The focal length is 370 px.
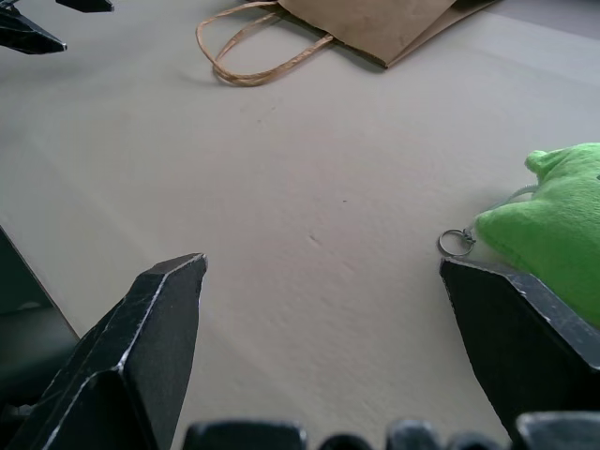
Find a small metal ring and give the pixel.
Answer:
(455, 242)

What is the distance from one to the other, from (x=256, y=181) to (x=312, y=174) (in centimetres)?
3.5

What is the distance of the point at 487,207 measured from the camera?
0.639ft

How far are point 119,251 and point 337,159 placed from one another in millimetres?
139

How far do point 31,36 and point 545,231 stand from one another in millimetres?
383

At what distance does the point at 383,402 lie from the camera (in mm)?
148

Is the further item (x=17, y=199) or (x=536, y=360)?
(x=17, y=199)

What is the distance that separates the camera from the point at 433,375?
0.15m

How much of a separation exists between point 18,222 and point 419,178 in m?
0.25

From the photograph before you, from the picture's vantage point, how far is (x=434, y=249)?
18.6 centimetres

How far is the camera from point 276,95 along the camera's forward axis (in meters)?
0.28

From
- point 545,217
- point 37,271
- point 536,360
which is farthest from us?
point 37,271

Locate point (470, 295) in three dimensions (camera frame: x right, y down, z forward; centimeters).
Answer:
(4.1, 1.7, 8.7)

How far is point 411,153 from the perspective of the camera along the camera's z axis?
0.739 feet

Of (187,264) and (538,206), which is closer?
(187,264)

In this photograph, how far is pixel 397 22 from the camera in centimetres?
29.1

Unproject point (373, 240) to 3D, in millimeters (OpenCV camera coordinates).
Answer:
(41, 8, 194)

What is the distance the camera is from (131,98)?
29.7cm
